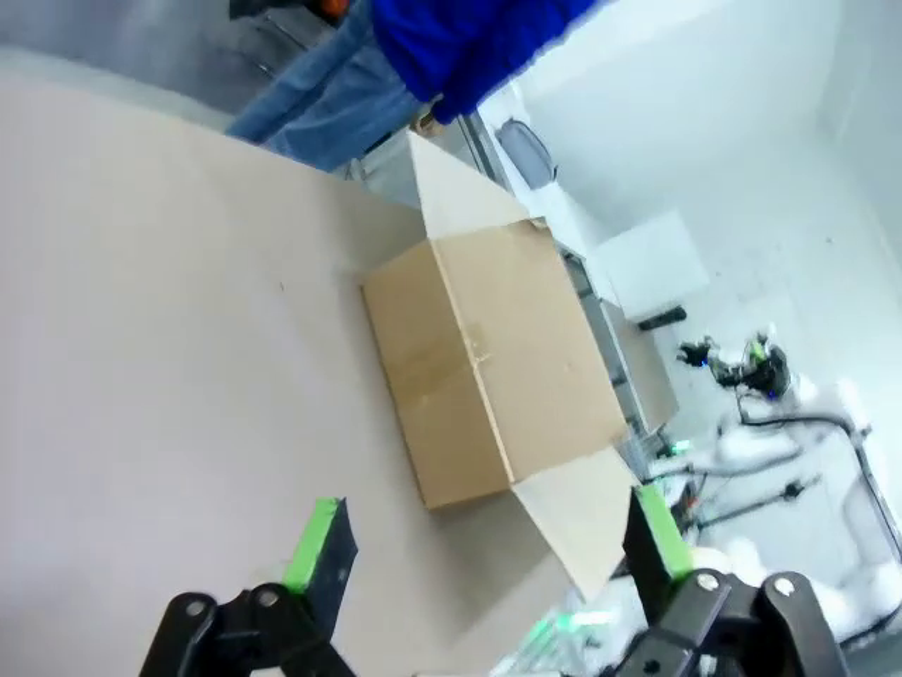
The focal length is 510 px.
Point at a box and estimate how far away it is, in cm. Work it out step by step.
Pixel: (499, 381)
Opposite edges: (392, 396), (592, 337)
Apparent size = sqrt((592 - 392)^2 + (396 - 337)^2) = 209 px
True size: about 20.8 cm
Distance = focal length * true size / apparent size = 510 * 20.8 / 209 = 50.8 cm
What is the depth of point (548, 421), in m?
0.458
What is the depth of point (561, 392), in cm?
47.1
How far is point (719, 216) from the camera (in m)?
2.938
